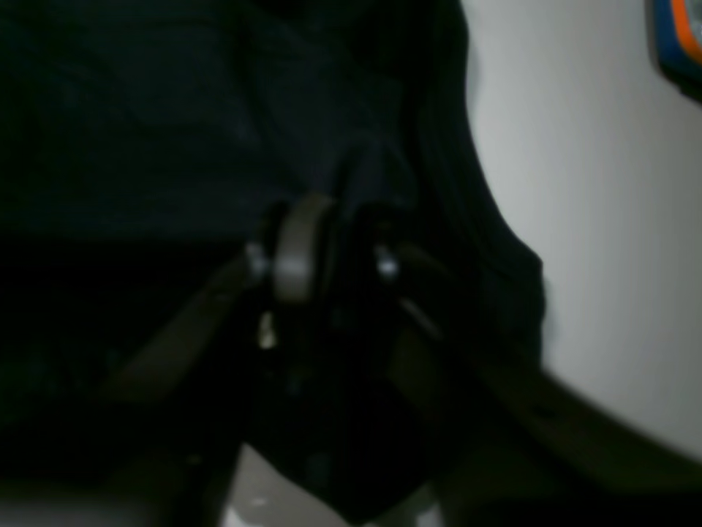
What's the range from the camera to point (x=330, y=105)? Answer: ~170 millimetres
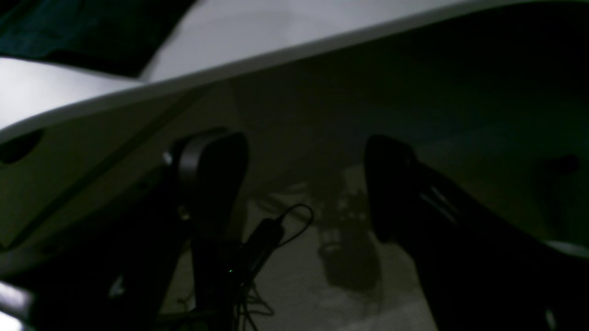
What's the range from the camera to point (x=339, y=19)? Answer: ~129 millimetres
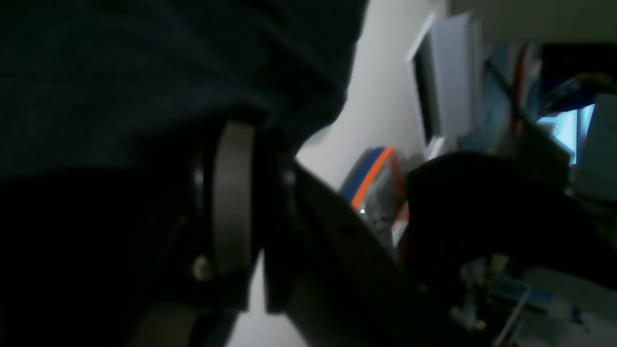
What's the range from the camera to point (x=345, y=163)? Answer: ~426 millimetres
